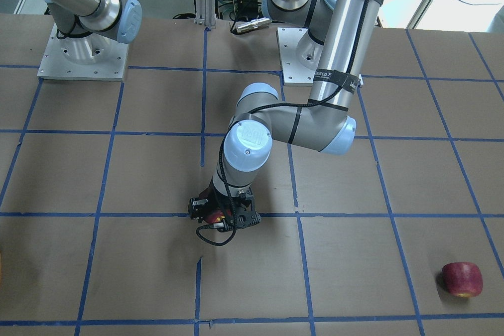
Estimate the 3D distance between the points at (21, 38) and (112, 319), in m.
0.938
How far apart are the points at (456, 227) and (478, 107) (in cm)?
43.7
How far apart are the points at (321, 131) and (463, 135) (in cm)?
64.7
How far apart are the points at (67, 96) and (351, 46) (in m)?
0.803
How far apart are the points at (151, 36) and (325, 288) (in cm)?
93.0
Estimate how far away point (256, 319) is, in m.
0.741
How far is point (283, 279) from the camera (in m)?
0.787
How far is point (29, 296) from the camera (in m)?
0.743
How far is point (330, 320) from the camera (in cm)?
74.8
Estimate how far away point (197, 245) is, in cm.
81.5
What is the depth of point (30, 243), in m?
0.799
